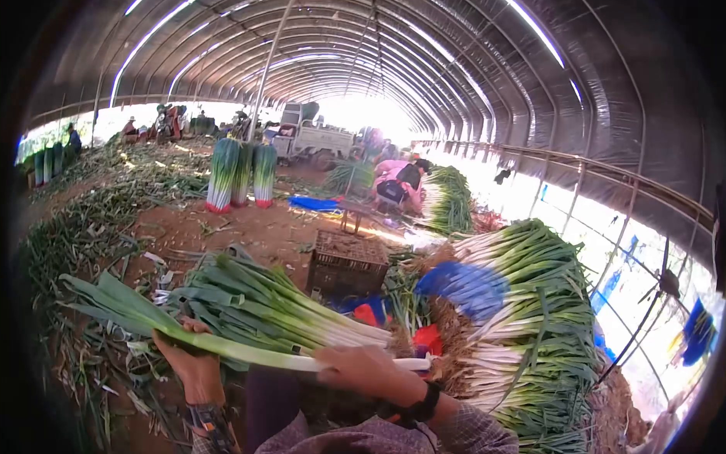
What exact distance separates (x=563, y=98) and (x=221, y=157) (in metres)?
4.56

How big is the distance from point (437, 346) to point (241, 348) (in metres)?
1.00

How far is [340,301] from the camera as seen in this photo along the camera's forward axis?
1.44 meters

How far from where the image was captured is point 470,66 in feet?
13.99

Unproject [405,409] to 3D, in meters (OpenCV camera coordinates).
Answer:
(0.062, 0.274, 0.275)

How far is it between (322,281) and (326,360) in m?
1.18

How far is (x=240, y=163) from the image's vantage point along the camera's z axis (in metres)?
1.93

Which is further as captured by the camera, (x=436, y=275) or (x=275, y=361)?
(x=436, y=275)

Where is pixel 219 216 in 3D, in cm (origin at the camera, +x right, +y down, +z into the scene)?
(-127.2, -10.9, 182.4)

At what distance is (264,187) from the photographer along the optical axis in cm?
223.7

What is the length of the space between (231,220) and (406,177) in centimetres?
200.4

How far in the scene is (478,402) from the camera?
2.588 ft

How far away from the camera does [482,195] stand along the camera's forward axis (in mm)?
5168

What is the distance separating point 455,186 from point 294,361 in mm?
3563

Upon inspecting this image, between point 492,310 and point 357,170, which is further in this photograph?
point 357,170

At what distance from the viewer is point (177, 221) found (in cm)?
143.5

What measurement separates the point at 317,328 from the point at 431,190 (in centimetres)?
302.8

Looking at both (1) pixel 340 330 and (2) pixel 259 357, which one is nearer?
(2) pixel 259 357

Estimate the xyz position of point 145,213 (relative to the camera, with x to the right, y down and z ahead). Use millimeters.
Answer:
(-1687, -135, 1258)

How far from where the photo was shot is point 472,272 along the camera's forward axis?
109.3 centimetres

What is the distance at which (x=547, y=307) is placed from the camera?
0.80 meters

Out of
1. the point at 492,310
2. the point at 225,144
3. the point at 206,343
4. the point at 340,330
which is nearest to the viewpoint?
the point at 206,343

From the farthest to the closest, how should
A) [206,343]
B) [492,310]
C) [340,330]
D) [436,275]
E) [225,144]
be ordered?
[225,144]
[436,275]
[492,310]
[340,330]
[206,343]
